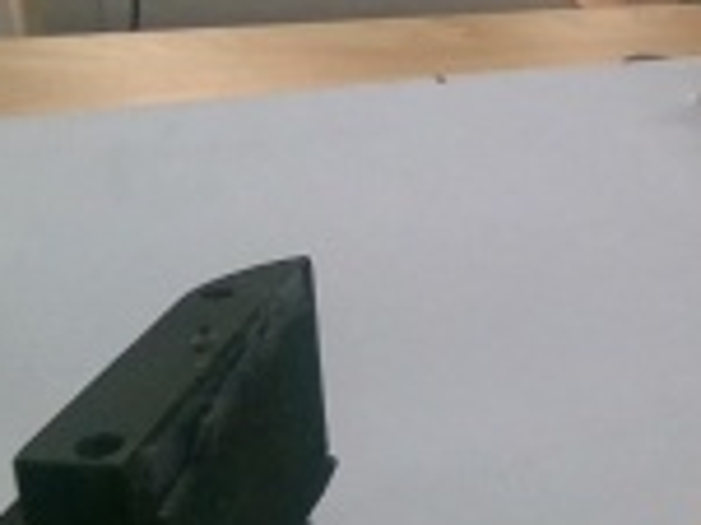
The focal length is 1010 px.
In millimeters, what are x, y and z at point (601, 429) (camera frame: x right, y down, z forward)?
(77, 52, 304)

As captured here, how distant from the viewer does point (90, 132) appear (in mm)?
415

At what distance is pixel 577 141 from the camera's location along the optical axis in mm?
441

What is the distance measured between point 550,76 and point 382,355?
0.722ft

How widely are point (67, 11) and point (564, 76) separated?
1332 mm

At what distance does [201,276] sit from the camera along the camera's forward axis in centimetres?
35.2

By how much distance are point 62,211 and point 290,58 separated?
0.180 metres

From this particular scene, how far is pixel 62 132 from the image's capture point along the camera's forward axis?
414 millimetres

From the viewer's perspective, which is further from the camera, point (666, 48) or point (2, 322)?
point (666, 48)

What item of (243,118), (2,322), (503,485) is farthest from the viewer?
(243,118)

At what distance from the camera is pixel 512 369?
323 millimetres

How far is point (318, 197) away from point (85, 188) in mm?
79

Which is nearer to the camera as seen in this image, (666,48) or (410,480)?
(410,480)

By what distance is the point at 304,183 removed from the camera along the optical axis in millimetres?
398

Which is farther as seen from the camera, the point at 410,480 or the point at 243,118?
the point at 243,118

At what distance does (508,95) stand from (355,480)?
0.795 feet

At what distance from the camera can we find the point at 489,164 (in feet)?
1.375

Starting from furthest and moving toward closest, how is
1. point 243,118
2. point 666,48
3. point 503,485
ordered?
point 666,48 → point 243,118 → point 503,485

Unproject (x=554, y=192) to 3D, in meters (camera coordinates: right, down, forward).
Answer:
(0.084, -0.029, 0.408)

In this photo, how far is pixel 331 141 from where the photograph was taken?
42.4cm

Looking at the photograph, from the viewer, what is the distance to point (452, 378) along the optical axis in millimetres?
318

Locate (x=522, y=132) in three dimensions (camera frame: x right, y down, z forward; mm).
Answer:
(76, -58, 444)
